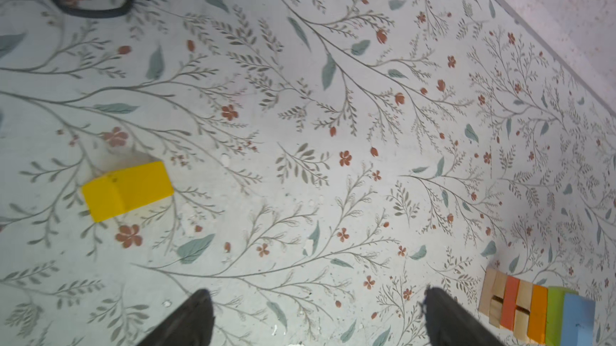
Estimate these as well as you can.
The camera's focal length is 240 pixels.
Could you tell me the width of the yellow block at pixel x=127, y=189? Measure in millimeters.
Maybe 28 millimeters.
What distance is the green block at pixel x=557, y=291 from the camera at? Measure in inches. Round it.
It's 11 inches away.
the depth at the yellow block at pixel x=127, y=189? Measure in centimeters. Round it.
About 18 centimeters.
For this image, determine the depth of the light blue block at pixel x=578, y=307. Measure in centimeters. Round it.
I'd estimate 25 centimeters.
